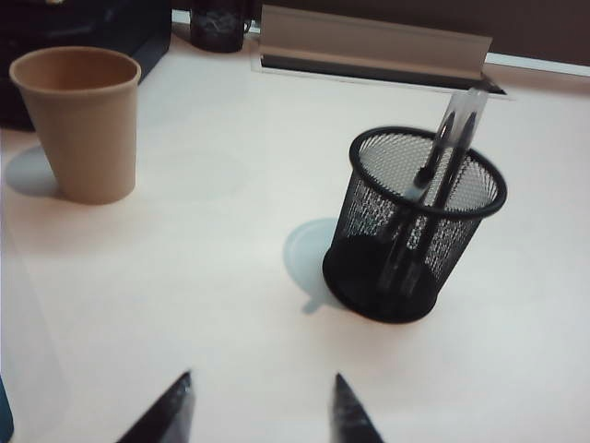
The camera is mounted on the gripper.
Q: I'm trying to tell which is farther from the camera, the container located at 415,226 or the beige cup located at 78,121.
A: The beige cup
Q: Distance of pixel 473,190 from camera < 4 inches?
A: No
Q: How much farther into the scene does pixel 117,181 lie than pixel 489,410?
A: 2.9 inches
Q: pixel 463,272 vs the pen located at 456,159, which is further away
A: Pixel 463,272
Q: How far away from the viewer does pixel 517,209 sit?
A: 15.8 inches
